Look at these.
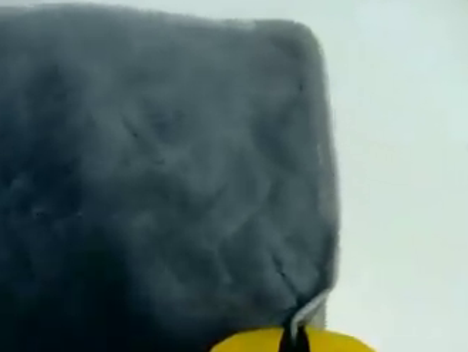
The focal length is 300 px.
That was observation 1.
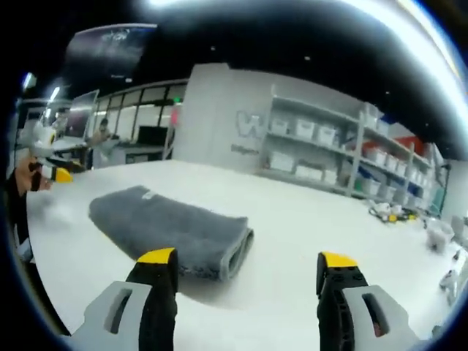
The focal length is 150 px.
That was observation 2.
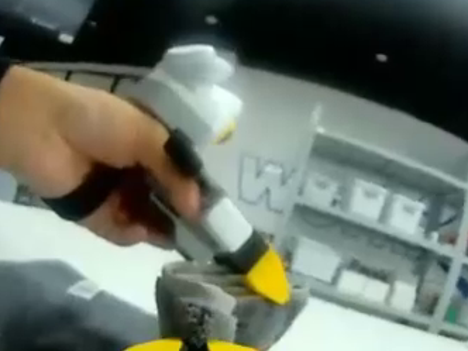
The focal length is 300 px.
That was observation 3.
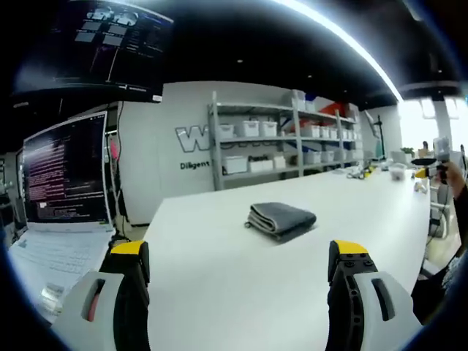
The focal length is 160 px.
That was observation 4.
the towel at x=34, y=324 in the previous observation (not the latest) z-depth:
170 mm
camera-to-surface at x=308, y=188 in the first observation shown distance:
142 mm
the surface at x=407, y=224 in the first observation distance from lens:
150 mm
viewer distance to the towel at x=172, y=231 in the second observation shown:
234 mm
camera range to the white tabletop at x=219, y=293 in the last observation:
235 mm
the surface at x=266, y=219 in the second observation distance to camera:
419 mm
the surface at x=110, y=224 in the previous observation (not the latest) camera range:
192 mm
